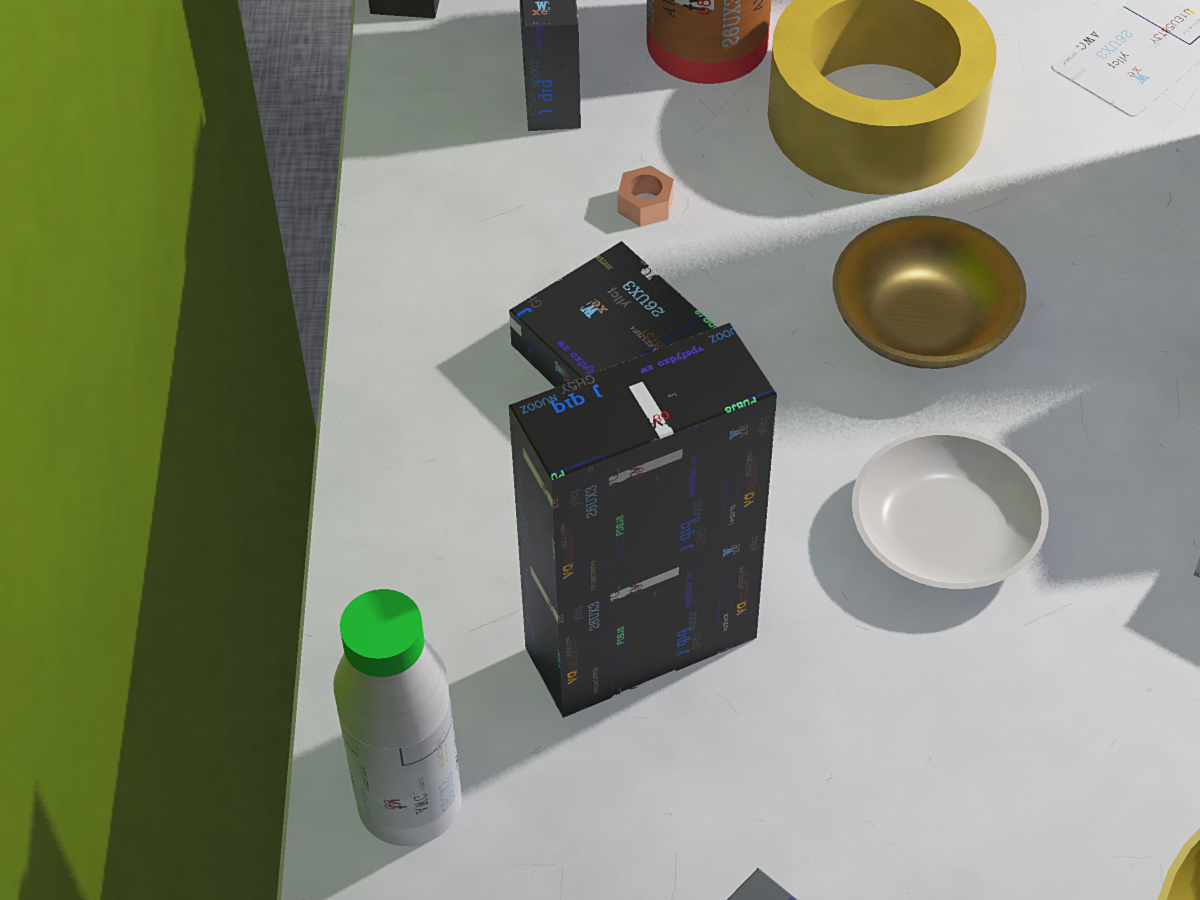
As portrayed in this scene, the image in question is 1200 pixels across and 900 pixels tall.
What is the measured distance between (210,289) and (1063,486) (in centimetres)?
50.1

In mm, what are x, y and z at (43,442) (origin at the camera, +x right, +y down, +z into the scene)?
(-218, -3, 890)

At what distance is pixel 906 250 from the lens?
1098 millimetres

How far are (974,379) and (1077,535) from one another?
0.10 metres

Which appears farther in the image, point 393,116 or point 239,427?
point 239,427

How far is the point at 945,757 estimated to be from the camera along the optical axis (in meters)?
0.94

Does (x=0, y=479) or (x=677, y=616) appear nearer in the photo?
(x=0, y=479)

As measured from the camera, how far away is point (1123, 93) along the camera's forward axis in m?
1.18

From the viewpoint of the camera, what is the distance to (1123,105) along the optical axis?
46.14 inches

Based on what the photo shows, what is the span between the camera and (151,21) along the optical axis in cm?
111.3

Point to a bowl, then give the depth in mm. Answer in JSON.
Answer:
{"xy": [950, 509], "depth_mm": 1016}

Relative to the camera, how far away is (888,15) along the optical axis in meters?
1.17

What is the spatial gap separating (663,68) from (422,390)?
0.796 ft

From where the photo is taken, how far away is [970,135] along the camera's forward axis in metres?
1.13

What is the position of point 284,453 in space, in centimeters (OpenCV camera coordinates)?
(-21.5, 0.2, 155.1)

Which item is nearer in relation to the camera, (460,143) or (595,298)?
(595,298)

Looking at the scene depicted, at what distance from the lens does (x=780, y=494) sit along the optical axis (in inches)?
40.44

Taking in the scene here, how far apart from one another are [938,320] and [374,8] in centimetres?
35.7
